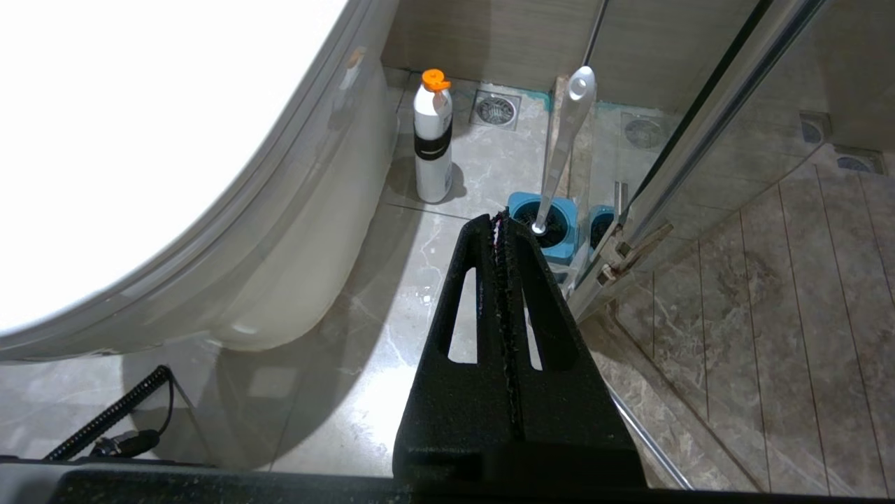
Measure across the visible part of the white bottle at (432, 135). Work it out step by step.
Real size ≈ 5.4 cm
Edge pixels: (414, 135), (450, 135)
Size in pixels = 450 - 414 = 36 px
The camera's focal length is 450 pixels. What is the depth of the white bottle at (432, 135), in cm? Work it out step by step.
Depth = focal length × real size / size in pixels = 450 × 5.4 / 36 = 67.5 cm
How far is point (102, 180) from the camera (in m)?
0.326
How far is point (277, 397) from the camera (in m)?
0.681
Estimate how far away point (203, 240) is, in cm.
34.9
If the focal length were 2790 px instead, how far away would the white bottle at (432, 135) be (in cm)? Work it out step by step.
Depth = focal length × real size / size in pixels = 2790 × 5.4 / 36 = 418.5 cm
